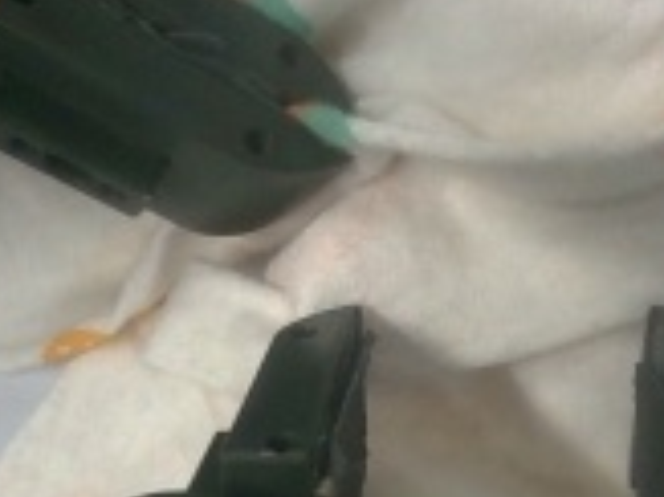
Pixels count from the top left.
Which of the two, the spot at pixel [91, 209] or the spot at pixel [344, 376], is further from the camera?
The spot at pixel [91, 209].
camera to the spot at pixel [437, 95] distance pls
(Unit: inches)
3.8 in.
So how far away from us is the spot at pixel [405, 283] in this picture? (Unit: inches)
4.0 in.
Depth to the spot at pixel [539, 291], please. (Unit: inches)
3.9 in.
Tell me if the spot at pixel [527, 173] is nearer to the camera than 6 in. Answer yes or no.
Yes.
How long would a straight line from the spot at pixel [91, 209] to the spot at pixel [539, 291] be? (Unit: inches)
3.4 in.
